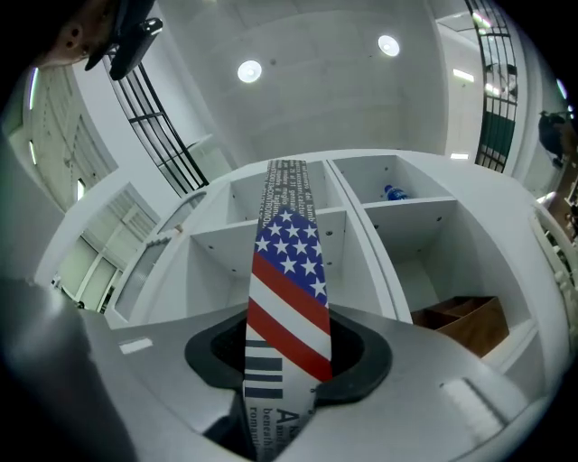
Of the spot at (191, 293) and the spot at (400, 182), which sits deeper in the scene?
(A) the spot at (191, 293)
(B) the spot at (400, 182)
Answer:
(B)
Of the spot at (214, 318) and the spot at (390, 209), which sits deeper in the scene?
(A) the spot at (214, 318)
(B) the spot at (390, 209)
Answer:
(B)
Of the spot at (301, 240) and the spot at (284, 328), which sits deeper in the scene?
(A) the spot at (284, 328)
(B) the spot at (301, 240)
Answer:
(B)
